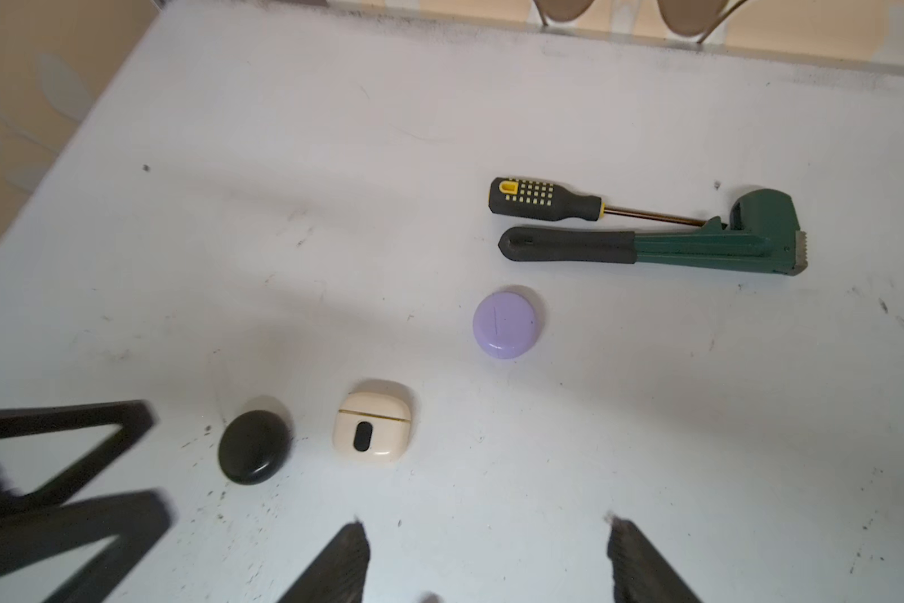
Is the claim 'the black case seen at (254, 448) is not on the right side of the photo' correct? Yes.
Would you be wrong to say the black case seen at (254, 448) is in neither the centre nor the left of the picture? Yes.
